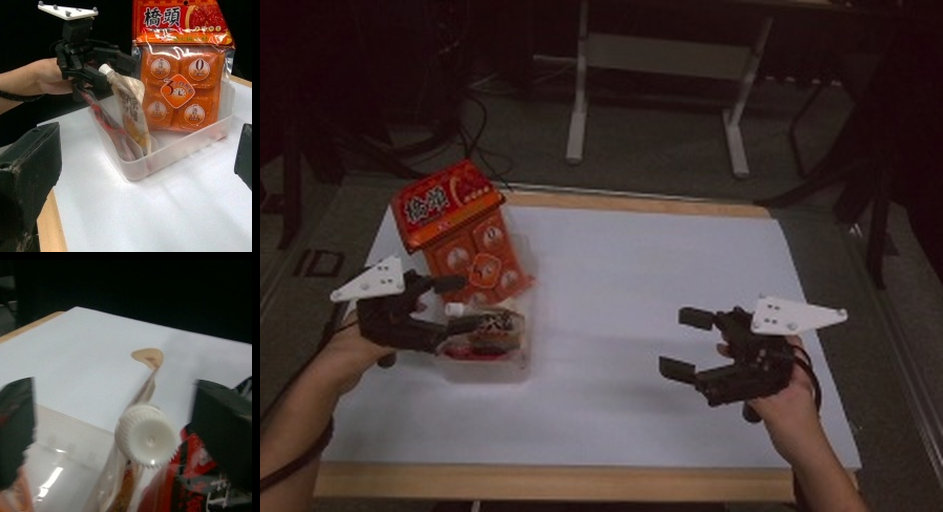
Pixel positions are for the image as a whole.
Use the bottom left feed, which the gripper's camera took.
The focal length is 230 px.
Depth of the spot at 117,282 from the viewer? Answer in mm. Around 1241 millimetres.
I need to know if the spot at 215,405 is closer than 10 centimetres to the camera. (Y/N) Y
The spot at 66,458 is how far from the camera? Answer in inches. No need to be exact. Roughly 10 inches.
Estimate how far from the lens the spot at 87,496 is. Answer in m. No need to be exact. Approximately 0.22 metres.
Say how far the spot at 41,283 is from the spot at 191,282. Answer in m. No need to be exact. 0.92 metres
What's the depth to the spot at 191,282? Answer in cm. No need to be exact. It's about 111 centimetres away.
